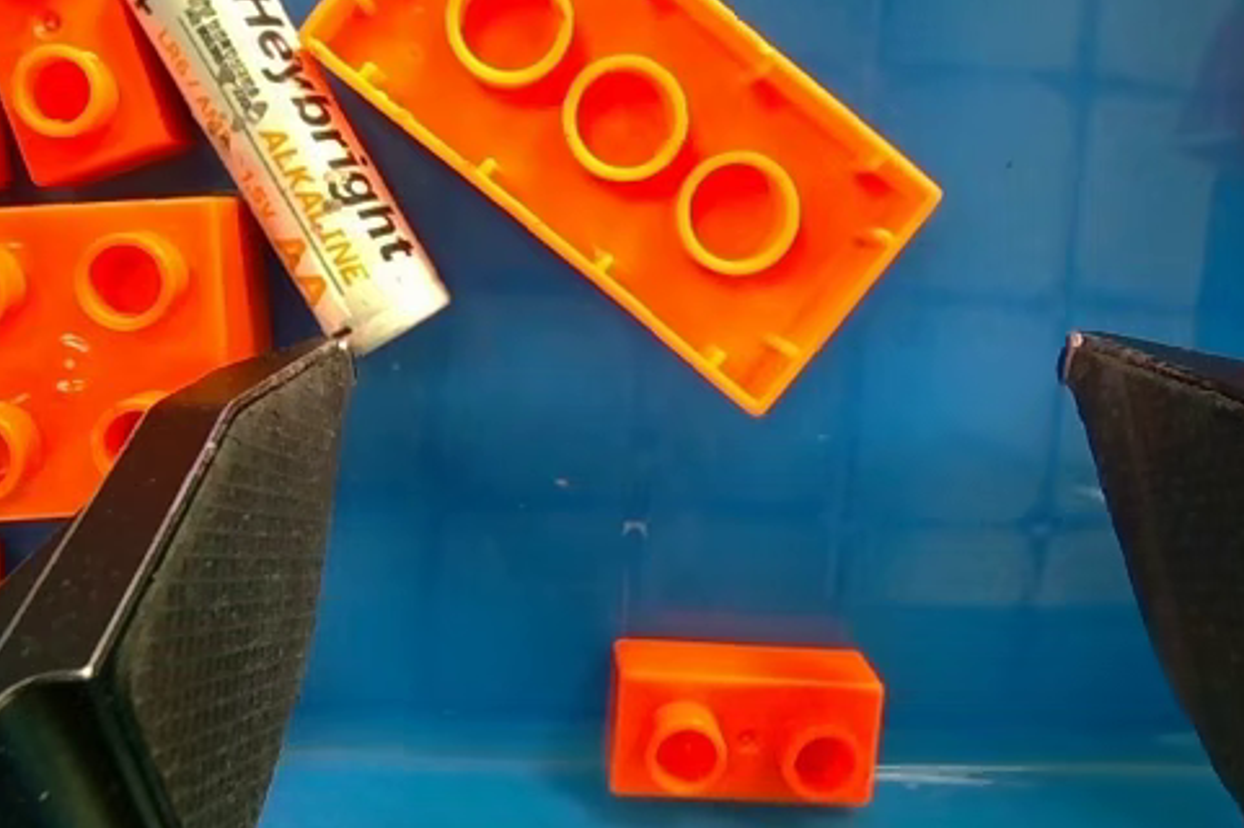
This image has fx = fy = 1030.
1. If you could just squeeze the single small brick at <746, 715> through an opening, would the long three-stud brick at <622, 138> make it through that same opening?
No
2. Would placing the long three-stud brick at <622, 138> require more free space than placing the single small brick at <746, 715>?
Yes
